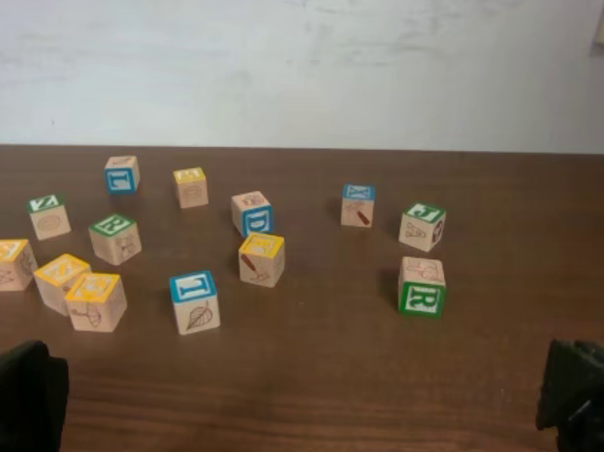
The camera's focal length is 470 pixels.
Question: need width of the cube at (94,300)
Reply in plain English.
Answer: The physical width of the cube at (94,300) comes out to 4.1 cm.

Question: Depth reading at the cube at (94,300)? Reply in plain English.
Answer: From where the picture was taken, the cube at (94,300) is about 32.3 cm away.

